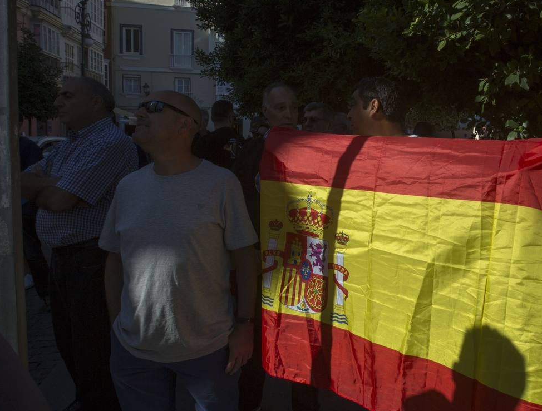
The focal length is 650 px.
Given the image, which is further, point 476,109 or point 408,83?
point 408,83

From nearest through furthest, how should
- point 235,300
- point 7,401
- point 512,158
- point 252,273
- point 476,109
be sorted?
point 7,401 < point 512,158 < point 252,273 < point 235,300 < point 476,109

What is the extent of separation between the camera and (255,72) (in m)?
8.67

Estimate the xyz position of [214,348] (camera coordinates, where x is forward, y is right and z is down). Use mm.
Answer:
(2578, -222, 562)

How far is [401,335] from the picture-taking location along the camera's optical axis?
2.53 meters

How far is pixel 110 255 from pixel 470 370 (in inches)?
59.7

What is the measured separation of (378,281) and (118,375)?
111cm

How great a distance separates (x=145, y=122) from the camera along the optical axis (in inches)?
104

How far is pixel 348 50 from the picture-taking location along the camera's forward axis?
7.22 metres

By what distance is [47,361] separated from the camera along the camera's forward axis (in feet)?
16.6

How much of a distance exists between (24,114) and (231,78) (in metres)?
18.3

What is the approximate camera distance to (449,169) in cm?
239

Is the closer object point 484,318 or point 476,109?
point 484,318

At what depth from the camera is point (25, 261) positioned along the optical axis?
6808 mm

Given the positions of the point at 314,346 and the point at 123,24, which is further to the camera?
the point at 123,24

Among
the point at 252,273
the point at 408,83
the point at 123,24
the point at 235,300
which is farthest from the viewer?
the point at 123,24

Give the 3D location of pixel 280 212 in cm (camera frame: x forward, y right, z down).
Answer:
(288, 4, 3)

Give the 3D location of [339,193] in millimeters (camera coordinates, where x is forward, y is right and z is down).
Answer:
(2698, 284, -48)

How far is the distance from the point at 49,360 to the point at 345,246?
3.28 meters

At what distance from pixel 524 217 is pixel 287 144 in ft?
3.66

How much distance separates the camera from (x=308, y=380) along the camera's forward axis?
9.43 ft

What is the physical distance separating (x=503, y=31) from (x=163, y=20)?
43.4 meters

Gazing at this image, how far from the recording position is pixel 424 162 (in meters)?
2.46
